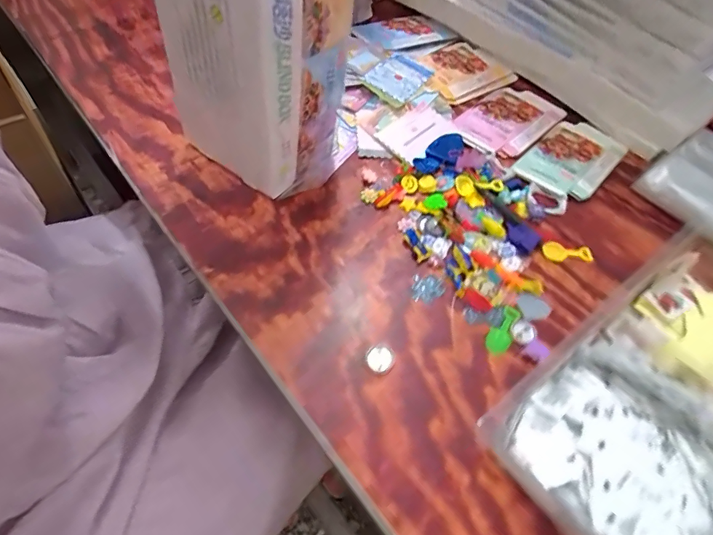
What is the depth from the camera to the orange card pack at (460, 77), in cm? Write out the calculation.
Opposite edges: (417, 56), (516, 79)
Actual size parallel to the image plane ~ 13.7 cm
Size in pixels = sqrt((516 - 417)**2 + (79 - 56)**2) = 102 px
Focal length ~ 450 px
Depth = focal length * actual size / size in pixels = 450 * 13.7 / 102 = 60.4 cm
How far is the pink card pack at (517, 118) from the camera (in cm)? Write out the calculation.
Opposite edges: (454, 123), (566, 113)
Actual size parallel to the image plane ~ 14.1 cm
Size in pixels = sqrt((566 - 454)**2 + (123 - 113)**2) = 112 px
Depth = focal length * actual size / size in pixels = 450 * 14.1 / 112 = 56.7 cm
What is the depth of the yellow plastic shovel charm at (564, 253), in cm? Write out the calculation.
Opposite edges: (541, 249), (593, 257)
Actual size parallel to the image plane ~ 5.3 cm
Size in pixels = sqrt((593 - 541)**2 + (257 - 249)**2) = 53 px
Depth = focal length * actual size / size in pixels = 450 * 5.3 / 53 = 45.0 cm
